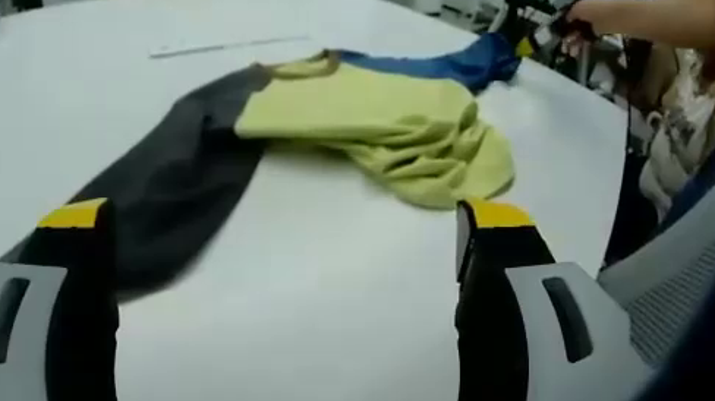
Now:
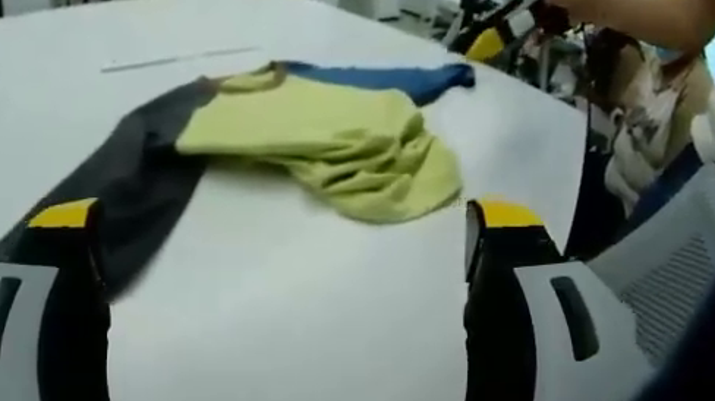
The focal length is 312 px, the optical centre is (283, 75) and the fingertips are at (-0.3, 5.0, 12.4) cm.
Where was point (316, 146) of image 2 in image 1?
[376, 131]
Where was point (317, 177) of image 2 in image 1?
[378, 162]
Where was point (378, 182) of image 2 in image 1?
[439, 168]
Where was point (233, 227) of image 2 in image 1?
[294, 211]
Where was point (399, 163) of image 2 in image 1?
[456, 150]
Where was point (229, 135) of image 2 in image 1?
[287, 119]
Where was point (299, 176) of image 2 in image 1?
[359, 160]
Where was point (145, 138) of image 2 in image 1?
[203, 121]
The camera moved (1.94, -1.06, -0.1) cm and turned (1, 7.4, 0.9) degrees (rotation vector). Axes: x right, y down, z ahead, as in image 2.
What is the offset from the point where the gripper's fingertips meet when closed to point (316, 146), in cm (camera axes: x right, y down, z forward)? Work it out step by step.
Same point in image 1: (376, 131)
Lens distortion: too large to triangulate
Estimated depth: about 26.0 cm
Right of the camera: about 2.8 cm
Down from the camera: about 6.1 cm
Offset = (right, down, depth) - fingertips = (2.8, 6.1, 26.0) - (-0.3, 5.0, 12.4) = (3.1, 1.1, 13.6) cm
Would closing now pinch that exact spot? no
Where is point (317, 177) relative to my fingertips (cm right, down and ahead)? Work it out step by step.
Same point in image 1: (378, 162)
Lens distortion: too large to triangulate
Estimated depth: about 24.8 cm
Right of the camera: about 2.8 cm
Down from the camera: about 8.5 cm
Offset = (right, down, depth) - fingertips = (2.8, 8.5, 24.8) - (-0.3, 5.0, 12.4) = (3.1, 3.5, 12.4) cm
Would closing now pinch that exact spot? no
